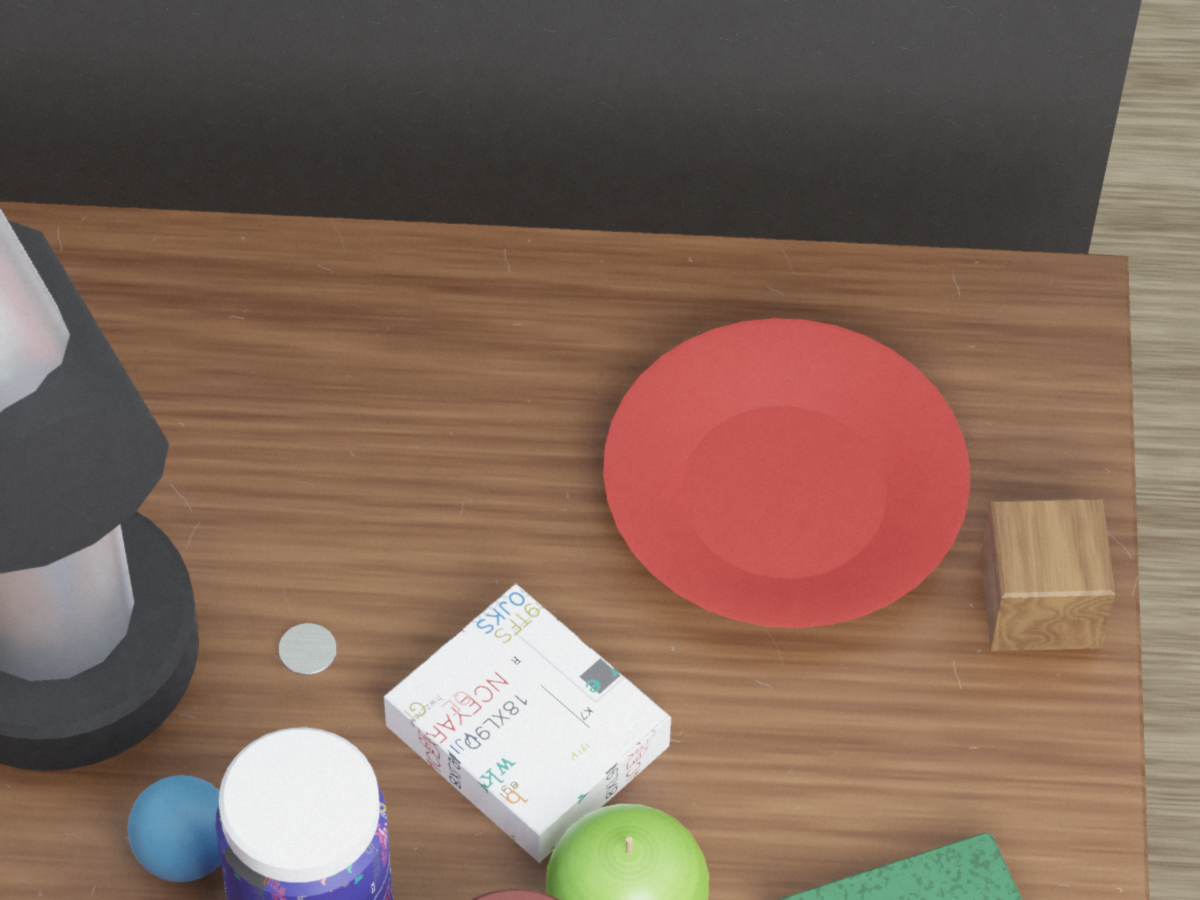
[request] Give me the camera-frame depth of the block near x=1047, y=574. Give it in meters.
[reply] about 1.55 meters
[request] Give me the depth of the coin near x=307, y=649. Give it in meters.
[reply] about 1.57 meters
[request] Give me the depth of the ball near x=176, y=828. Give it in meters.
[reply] about 1.49 meters
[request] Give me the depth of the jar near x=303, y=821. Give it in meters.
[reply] about 1.39 meters
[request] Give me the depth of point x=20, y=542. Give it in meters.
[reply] about 1.40 meters
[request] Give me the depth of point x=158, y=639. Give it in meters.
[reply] about 1.54 meters
